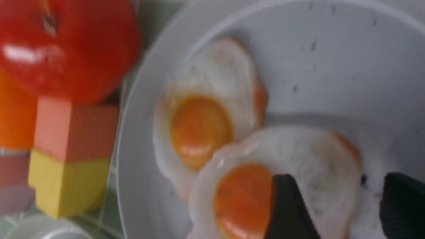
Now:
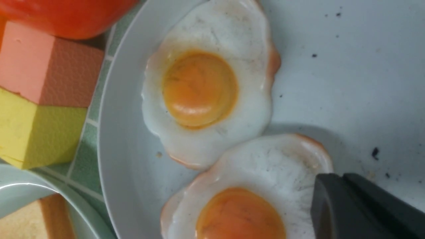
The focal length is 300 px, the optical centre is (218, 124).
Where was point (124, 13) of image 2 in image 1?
[128, 74]
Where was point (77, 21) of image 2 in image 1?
[87, 89]
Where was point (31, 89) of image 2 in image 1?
[59, 149]
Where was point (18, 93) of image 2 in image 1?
[50, 153]
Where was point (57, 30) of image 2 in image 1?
[73, 98]
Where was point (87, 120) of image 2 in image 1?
[110, 169]
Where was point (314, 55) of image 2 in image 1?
[297, 87]
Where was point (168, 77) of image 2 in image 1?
[171, 124]
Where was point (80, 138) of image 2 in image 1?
[106, 187]
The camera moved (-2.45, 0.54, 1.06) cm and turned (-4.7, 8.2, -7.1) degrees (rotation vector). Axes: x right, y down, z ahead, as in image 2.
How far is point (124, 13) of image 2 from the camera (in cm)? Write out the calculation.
Same point in image 1: (128, 74)
Lens distortion: small
With the camera's turn undone = (128, 74) rotated by (4.7, -8.2, 7.1) degrees = (86, 30)
Disparity in x = 86 - 124 = -38 px
Pixels from centre = 86 - 218 = -132 px
Depth = (focal length × move right - pixels from centre × move ahead) / disparity = (300 × (-2.45) - (-132) × 1.06) / (-38) = (-735 - (-139.92)) / (-38) = -595.08 / (-38) = 15.7 cm
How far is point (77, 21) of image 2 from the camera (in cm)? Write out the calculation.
Same point in image 1: (87, 89)
Lens distortion: small
With the camera's turn undone = (87, 89) rotated by (4.7, -8.2, 7.1) degrees = (37, 40)
Disparity in x = 37 - 77 = -40 px
Pixels from centre = 37 - 218 = -181 px
Depth = (focal length × move right - pixels from centre × move ahead) / disparity = (300 × (-2.45) - (-181) × 1.06) / (-40) = (-735 - (-191.86)) / (-40) = -543.14 / (-40) = 13.6 cm
